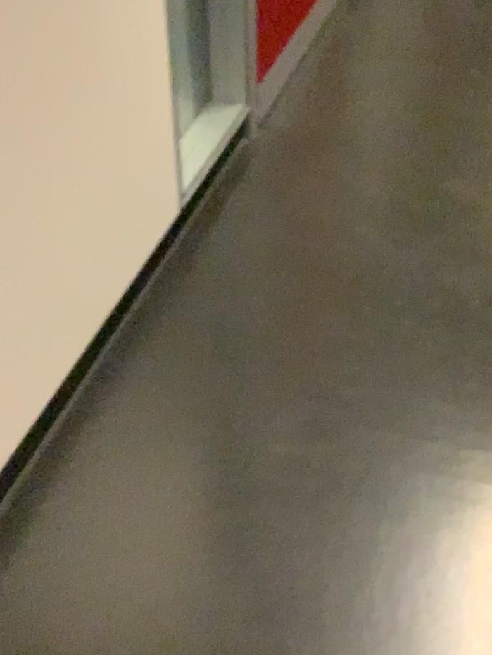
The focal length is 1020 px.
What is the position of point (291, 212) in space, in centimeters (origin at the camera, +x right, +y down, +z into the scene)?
(10, -25, 218)

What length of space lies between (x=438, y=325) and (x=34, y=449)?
0.75 m

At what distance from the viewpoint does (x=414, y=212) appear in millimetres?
2166

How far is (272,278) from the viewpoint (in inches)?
78.1

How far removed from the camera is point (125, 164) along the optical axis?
5.72 ft

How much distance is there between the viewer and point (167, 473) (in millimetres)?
1588

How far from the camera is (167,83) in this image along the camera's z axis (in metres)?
1.92

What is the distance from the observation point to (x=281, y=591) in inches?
55.4

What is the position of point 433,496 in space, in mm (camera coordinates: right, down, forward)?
(284, 257, 1533)

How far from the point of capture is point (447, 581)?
1407 mm

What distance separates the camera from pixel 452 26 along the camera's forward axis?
2.98m

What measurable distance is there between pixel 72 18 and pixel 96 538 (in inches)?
29.5

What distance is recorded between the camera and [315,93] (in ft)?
8.68

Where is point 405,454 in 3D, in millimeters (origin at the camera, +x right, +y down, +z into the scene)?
(252, 201, 1605)
